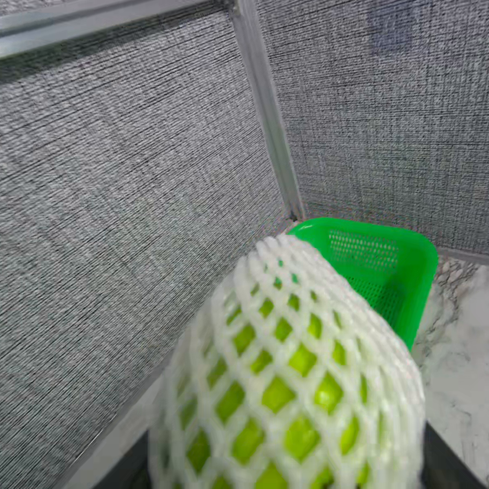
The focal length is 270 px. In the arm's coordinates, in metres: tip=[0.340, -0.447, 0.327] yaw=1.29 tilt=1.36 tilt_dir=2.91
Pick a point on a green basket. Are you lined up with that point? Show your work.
Green basket: at (386, 258)
Going straight down, the gripper lands at: (285, 403)
Offset right in the image: about 0.125 m
Offset up in the image: about 0.325 m
Image right, in the arm's axes = (cos(yaw), sin(yaw)) = (cos(1.29), sin(1.29)) = (0.277, 0.961)
Image up, in the arm's axes = (-sin(yaw), cos(yaw)) = (-0.961, 0.277)
Move = offset right * image right + offset up * image up = 0.125 * (0.277, 0.961) + 0.325 * (-0.961, 0.277) = (-0.278, 0.210) m
New position = tip + move = (0.340, -0.447) + (-0.278, 0.210) = (0.062, -0.237) m
Distance to move = sqrt((-0.278)^2 + 0.210^2) = 0.348 m
Lined up (within 0.02 m)? 0.348 >= 0.02, so no
